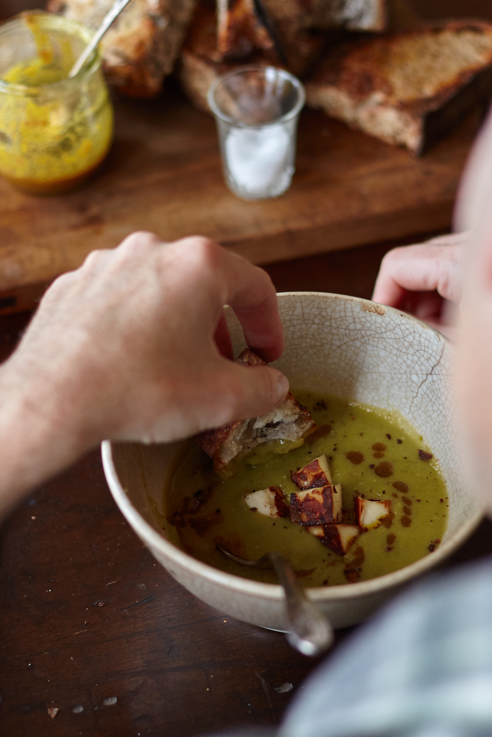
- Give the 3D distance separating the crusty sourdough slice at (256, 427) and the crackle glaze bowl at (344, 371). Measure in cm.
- 6.1cm
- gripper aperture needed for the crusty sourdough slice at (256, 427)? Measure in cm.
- 5.0cm
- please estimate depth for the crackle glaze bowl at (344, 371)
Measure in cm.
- 49.0cm
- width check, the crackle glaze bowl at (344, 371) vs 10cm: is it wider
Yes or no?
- yes
